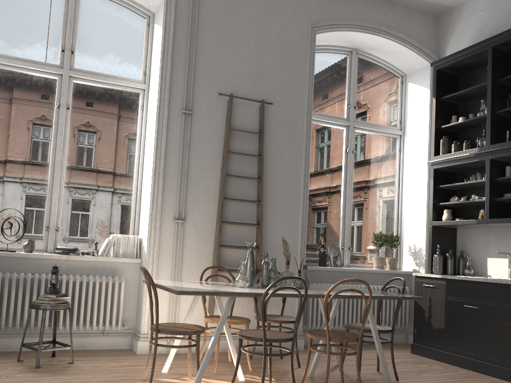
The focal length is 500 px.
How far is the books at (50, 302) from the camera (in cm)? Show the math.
Edges: (34, 301), (70, 301)
Physical size ≈ 32.1 cm
Size in the image = 70 − 34 = 36 px
Distance from the camera = focal length × physical size / size in the image = 500 × 32.1 / 36 = 445.8 cm
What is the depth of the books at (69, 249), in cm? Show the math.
Edges: (55, 249), (80, 250)
Physical size ≈ 25.4 cm
Size in the image = √((80 − 55)² + (250 − 249)²) = 25 px
Distance from the camera = focal length × physical size / size in the image = 500 × 25.4 / 25 = 508.0 cm
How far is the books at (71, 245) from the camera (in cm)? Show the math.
Edges: (57, 245), (82, 245)
Physical size ≈ 26.3 cm
Size in the image = 82 − 57 = 25 px
Distance from the camera = focal length × physical size / size in the image = 500 × 26.3 / 25 = 526.0 cm
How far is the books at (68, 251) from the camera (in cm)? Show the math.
Edges: (54, 251), (80, 251)
Physical size ≈ 26.1 cm
Size in the image = 80 − 54 = 26 px
Distance from the camera = focal length × physical size / size in the image = 500 × 26.1 / 26 = 501.9 cm
